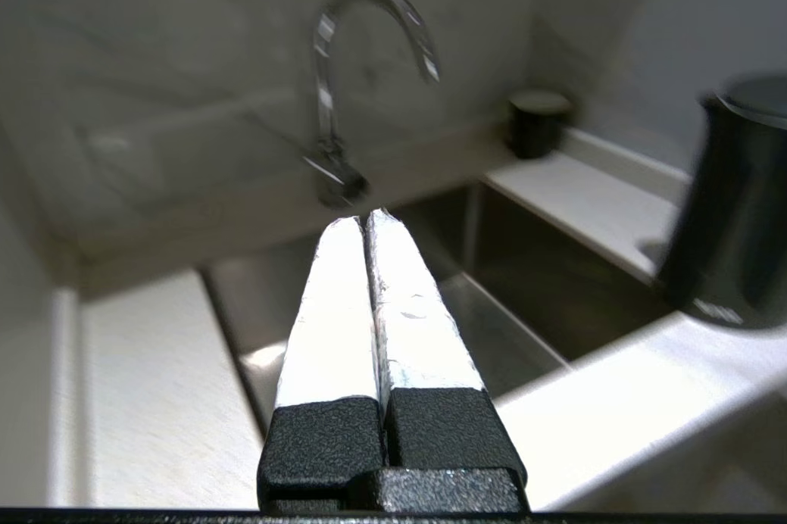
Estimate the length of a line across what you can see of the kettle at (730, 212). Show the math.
Real span ≈ 24.6 cm
Edge pixels: (730, 84), (730, 326)
Span in pixels = 326 − 84 = 242 px
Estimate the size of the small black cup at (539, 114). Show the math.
Real span ≈ 11.8 cm
Edge pixels: (538, 157), (541, 89)
Span in pixels = √((541 − 538)² + (157 − 89)²) = 68 px
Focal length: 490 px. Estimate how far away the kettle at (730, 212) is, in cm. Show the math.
Distance = focal length × real span ÷ span in pixels = 490 × 24.6 ÷ 242 = 49.8 cm
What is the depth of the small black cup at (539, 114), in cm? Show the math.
Distance = focal length × real span ÷ span in pixels = 490 × 11.8 ÷ 68 = 85.0 cm
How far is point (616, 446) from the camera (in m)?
0.429
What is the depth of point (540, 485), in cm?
40.8
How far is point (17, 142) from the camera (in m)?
0.627
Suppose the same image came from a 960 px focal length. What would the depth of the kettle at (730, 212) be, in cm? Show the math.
Distance = focal length × real span ÷ span in pixels = 960 × 24.6 ÷ 242 = 97.6 cm
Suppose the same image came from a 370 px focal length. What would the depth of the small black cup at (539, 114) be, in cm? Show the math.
Distance = focal length × real span ÷ span in pixels = 370 × 11.8 ÷ 68 = 64.2 cm
